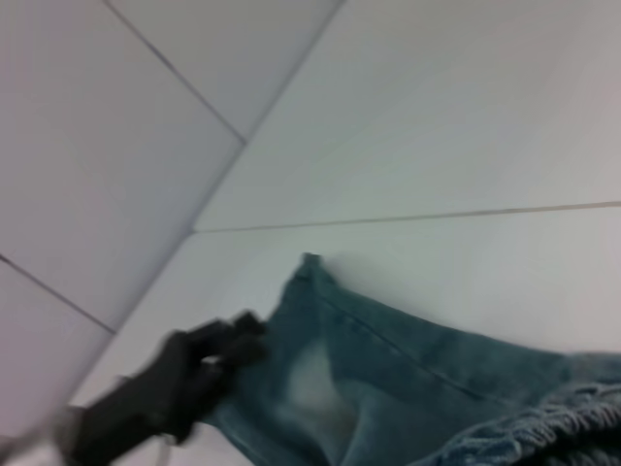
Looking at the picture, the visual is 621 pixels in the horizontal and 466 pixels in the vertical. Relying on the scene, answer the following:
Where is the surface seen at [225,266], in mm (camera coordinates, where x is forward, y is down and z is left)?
(817, 45, 127)

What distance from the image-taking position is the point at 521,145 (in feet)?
1.781

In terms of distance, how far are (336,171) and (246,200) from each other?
7.93 inches

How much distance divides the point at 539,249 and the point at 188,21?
73.4 centimetres

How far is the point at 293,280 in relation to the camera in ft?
2.137

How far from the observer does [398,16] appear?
963 millimetres

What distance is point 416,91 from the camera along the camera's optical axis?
75.6cm

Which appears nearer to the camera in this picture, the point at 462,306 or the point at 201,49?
the point at 462,306

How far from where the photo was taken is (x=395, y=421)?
42.4 cm

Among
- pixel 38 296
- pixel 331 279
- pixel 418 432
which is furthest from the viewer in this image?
pixel 38 296

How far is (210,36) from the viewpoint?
99.2 centimetres

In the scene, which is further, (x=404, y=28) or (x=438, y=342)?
(x=404, y=28)

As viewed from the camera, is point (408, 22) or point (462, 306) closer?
point (462, 306)

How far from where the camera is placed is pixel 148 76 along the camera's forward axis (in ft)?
3.074

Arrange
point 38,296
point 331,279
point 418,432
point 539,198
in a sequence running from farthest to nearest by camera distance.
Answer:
point 38,296
point 331,279
point 539,198
point 418,432

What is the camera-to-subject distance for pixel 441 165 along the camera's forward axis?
24.00 inches

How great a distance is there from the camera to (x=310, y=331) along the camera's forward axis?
574 mm

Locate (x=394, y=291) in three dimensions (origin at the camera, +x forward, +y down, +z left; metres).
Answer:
(0.534, 0.052, -0.071)

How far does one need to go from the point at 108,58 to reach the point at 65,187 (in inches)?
8.15

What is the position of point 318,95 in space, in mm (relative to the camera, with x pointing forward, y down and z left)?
(985, -233, -3)

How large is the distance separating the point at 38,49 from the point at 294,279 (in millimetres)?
513

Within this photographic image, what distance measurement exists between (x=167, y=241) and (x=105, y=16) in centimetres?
35.3

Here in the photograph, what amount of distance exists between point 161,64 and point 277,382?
608 millimetres
